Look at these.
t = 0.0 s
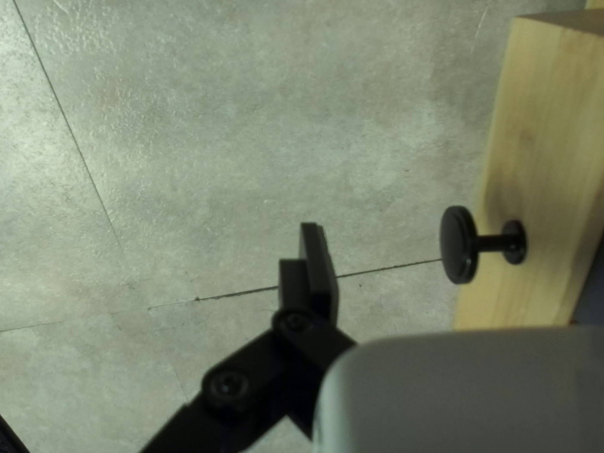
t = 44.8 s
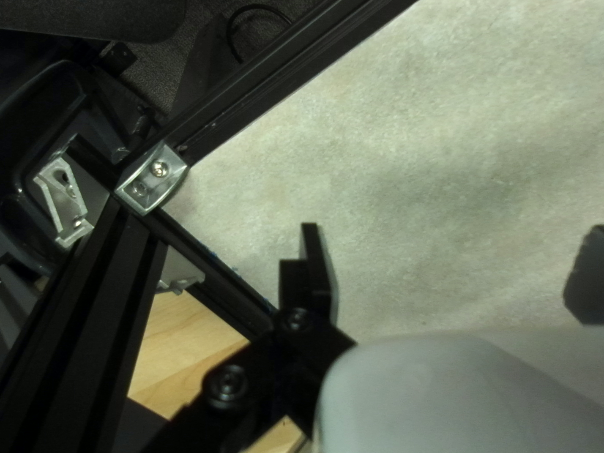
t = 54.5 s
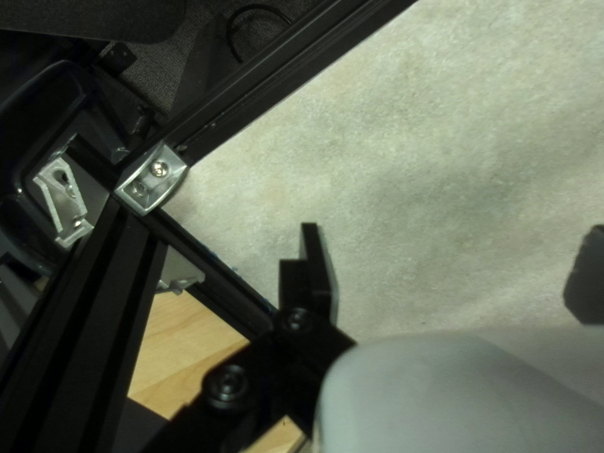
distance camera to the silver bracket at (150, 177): 220 mm.
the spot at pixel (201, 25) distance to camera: 1037 mm.
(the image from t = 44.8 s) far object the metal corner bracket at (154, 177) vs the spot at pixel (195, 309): The spot at pixel (195, 309).
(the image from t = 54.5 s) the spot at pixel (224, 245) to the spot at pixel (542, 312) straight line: 219 mm.
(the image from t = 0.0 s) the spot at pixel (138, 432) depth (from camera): 410 mm.
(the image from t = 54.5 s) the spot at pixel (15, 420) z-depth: 124 mm.
